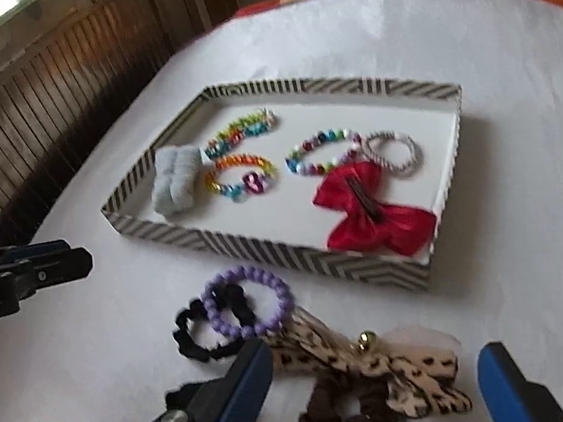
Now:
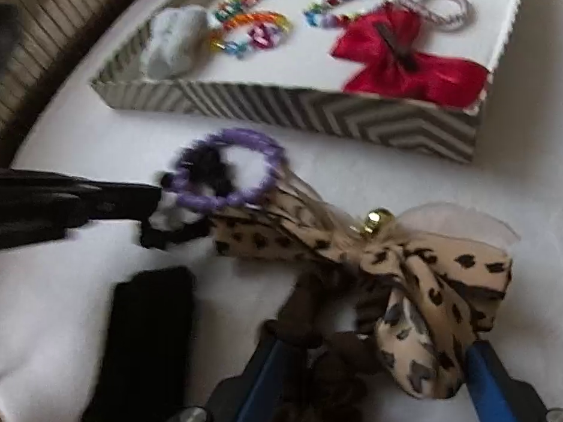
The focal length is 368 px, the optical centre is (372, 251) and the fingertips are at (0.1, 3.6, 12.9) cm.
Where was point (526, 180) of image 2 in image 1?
[467, 297]
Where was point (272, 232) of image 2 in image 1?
[295, 353]
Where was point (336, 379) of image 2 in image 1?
out of view
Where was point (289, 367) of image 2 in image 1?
out of view
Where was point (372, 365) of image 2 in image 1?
out of view
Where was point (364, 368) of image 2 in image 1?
out of view
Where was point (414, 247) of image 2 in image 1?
[394, 355]
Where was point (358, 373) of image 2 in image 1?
out of view
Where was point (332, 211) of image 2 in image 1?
[334, 335]
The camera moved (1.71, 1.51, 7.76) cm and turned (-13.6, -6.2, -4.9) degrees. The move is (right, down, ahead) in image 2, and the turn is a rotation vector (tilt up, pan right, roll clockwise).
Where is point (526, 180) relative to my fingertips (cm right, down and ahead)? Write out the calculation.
Same point in image 1: (467, 297)
Lens distortion: too large to triangulate
Depth ~ 16.5 cm
Right of the camera ~ 7.5 cm
Down from the camera ~ -3.4 cm
From the fingertips = (right, down, depth) - fingertips = (7.5, -3.4, 16.5) - (0.1, 3.6, 12.9) = (7.4, -7.0, 3.6) cm
Would the fingertips close on that exact spot? no
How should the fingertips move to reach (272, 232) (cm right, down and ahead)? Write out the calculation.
Same point in image 1: (295, 353)
Lens distortion: small
With the camera's turn undone = (295, 353) rotated by (13.6, 6.2, 4.9) degrees = (333, 257)
Shift in x = 333 - 272 = 61 px
Pixels from centre = 333 - 372 = -39 px
Depth = (focal length * move right - pixels from centre * move ahead) / shift = (368 * 1.71 - (-39) * 7.76) / 61 = (629.28 - (-302.64)) / 61 = 931.92 / 61 = 15.3 cm
Right of the camera = (x - centre x) * depth / focal length = (272 - 372) * 15.3 / 368 = -4.2 cm
Down from the camera = (y - centre y) * depth / focal length = (232 - 251) * 15.3 / 368 = -0.8 cm
From the fingertips = (right, down, depth) - fingertips = (-4.2, -0.8, 15.3) - (0.1, 3.6, 12.9) = (-4.3, -4.4, 2.4) cm
Would the fingertips close on that exact spot? no
